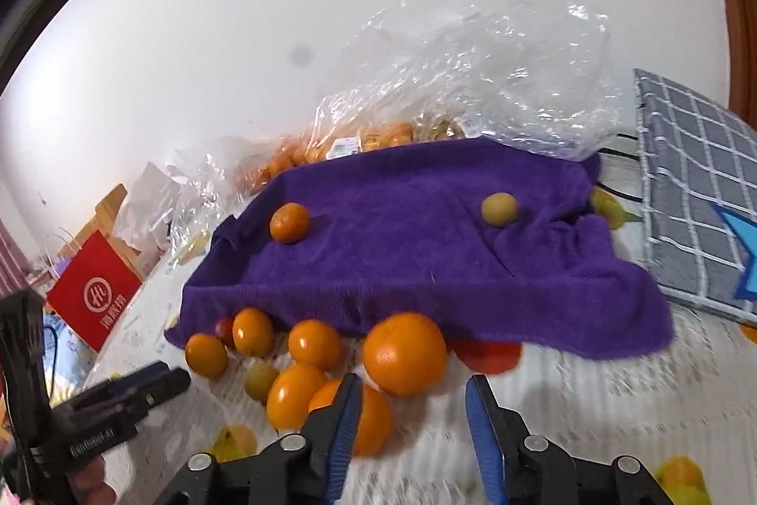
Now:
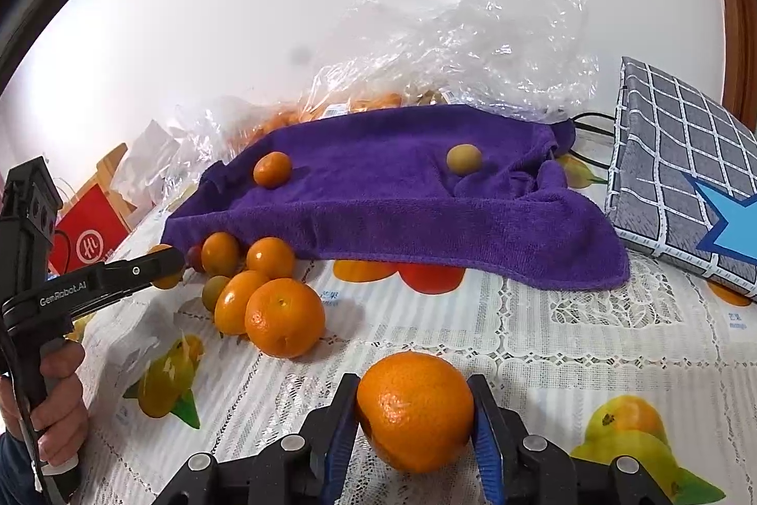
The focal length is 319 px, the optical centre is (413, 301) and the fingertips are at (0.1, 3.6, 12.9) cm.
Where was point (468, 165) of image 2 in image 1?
[506, 217]
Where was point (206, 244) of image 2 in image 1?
[236, 323]
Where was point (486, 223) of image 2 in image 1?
[546, 305]
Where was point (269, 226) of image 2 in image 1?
[306, 303]
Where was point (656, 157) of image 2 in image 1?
[685, 189]
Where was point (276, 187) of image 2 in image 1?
[297, 242]
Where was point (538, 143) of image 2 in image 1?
[575, 188]
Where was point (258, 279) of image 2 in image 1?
[311, 374]
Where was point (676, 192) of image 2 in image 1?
[706, 229]
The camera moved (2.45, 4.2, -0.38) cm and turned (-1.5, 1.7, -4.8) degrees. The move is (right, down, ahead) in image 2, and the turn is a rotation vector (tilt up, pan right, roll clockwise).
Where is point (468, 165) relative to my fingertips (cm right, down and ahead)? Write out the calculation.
Match in image 1: (506, 217)
Lens distortion: too large to triangulate
Depth by eye: about 22.7 cm
Right of the camera: about 4.2 cm
Down from the camera: about -10.5 cm
From the fingertips = (right, down, depth) - fingertips = (4.2, -10.5, 22.7) - (0.1, 3.6, 12.9) = (4.1, -14.1, 9.8) cm
Between the fingers? no
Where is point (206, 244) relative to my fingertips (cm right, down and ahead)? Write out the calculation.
Match in image 1: (236, 323)
Lens distortion: too large to triangulate
Depth by eye: about 19.8 cm
Right of the camera: about -15.4 cm
Down from the camera: about -4.2 cm
From the fingertips = (right, down, depth) - fingertips = (-15.4, -4.2, 19.8) - (0.1, 3.6, 12.9) = (-15.5, -7.8, 6.9) cm
Between the fingers? no
